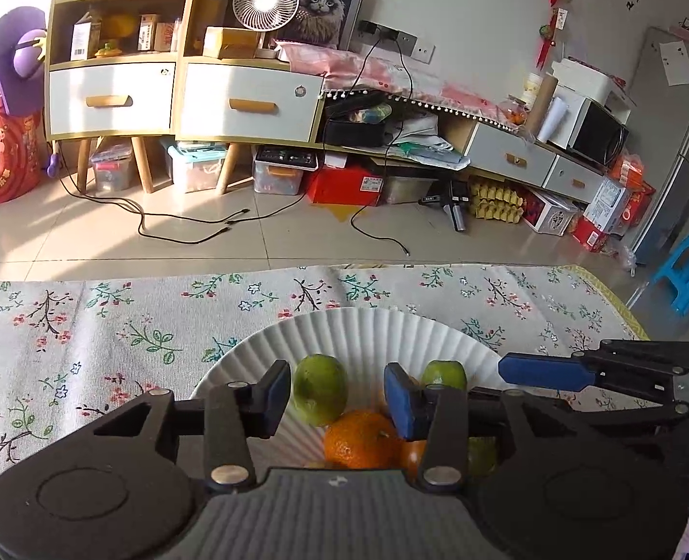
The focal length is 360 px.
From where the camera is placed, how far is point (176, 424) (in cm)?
8.3

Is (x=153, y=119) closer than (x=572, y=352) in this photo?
No

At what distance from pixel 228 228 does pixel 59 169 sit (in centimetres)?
59.0

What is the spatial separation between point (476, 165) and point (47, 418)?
128.7 cm

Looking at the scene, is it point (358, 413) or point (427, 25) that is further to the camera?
point (427, 25)

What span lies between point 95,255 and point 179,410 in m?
0.798

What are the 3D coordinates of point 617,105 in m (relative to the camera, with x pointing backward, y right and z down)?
(-1.127, 1.230, -0.792)

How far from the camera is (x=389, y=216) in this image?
3.752 ft

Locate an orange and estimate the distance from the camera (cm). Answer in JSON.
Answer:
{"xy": [359, 439], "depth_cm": 15.0}

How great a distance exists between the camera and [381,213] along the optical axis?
1.151m

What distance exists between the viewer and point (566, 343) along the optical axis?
0.302m

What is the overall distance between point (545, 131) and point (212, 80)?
1.202m

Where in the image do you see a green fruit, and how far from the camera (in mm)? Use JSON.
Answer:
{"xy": [320, 394], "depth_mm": 159}

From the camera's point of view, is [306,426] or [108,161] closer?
[306,426]

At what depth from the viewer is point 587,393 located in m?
0.252

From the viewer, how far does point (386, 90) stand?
0.911 metres

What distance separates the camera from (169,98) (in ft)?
2.451

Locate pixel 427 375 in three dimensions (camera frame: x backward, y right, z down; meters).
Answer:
(-0.186, 0.045, 0.051)

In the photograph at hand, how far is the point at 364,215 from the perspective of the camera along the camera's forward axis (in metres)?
1.108
